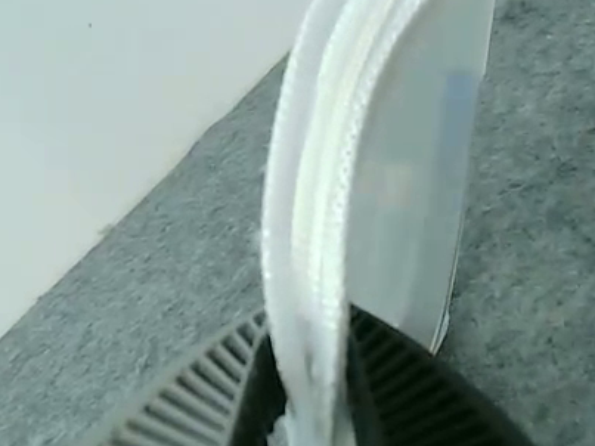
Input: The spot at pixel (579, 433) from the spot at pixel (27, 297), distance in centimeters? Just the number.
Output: 41.2
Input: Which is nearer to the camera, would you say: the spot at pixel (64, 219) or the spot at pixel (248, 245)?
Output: spot at pixel (248, 245)
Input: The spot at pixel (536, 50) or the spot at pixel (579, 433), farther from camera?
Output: spot at pixel (536, 50)
